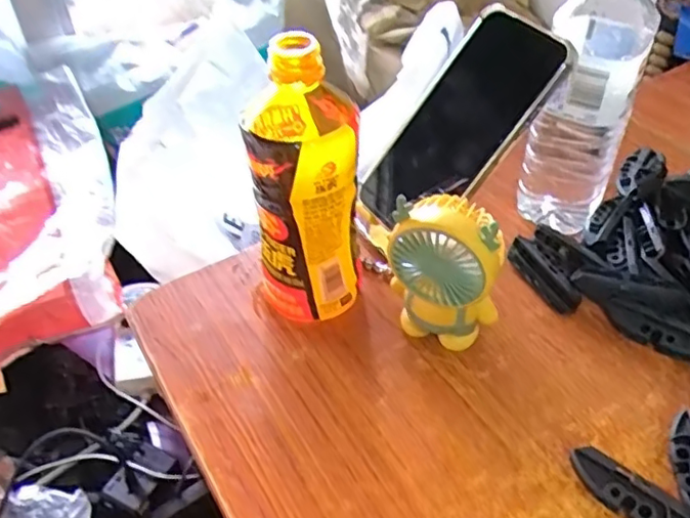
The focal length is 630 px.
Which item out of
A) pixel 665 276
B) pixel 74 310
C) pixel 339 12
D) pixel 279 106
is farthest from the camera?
pixel 339 12

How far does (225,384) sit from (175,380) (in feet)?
0.113

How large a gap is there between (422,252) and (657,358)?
0.180 m

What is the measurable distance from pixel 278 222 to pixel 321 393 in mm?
114

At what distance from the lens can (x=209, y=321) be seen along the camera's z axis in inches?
18.07

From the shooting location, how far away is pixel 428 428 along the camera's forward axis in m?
0.386

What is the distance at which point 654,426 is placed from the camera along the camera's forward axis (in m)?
0.385

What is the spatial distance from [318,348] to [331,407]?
0.156 ft

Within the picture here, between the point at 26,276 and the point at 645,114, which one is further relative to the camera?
the point at 26,276

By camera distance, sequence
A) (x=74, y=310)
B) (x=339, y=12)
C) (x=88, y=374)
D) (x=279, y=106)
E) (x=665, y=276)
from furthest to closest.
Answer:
1. (x=339, y=12)
2. (x=88, y=374)
3. (x=74, y=310)
4. (x=665, y=276)
5. (x=279, y=106)

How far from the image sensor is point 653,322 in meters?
0.414

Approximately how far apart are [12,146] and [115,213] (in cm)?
22.5

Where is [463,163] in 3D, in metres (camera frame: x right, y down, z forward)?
(0.081, -0.065, 0.433)

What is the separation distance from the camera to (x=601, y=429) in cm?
38.2

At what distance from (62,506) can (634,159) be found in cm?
65.9

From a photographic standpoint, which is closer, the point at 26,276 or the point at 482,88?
the point at 482,88

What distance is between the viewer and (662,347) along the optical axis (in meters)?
0.417

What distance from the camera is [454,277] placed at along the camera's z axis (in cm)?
38.2

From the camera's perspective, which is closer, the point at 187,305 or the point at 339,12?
the point at 187,305

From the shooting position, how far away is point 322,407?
401 mm

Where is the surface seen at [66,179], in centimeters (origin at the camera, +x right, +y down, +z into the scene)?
(-38.5, -10.9, 87.4)

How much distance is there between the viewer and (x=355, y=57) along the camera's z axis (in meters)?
1.744

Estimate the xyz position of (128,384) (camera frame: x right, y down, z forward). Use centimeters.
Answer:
(-26.7, 15.5, 78.2)
